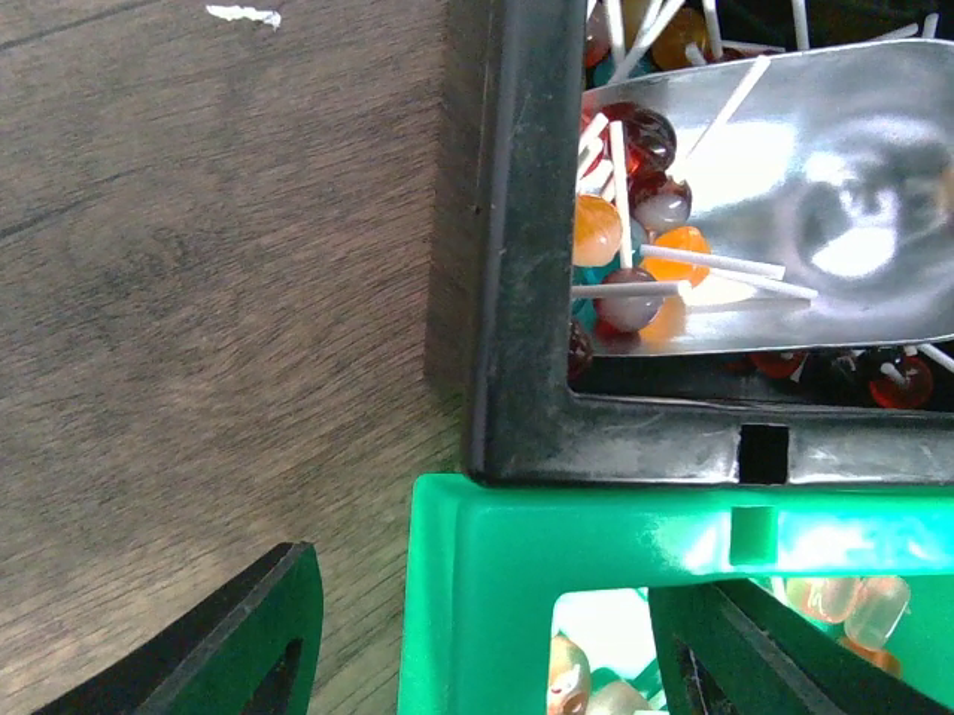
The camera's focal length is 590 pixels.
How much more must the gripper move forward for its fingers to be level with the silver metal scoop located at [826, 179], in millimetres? 59 millimetres.
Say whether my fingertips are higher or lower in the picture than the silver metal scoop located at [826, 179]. Lower.
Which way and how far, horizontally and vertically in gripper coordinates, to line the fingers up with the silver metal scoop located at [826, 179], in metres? 0.074 metres to the right; 0.055 metres up.
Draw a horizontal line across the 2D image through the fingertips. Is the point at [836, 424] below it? No.
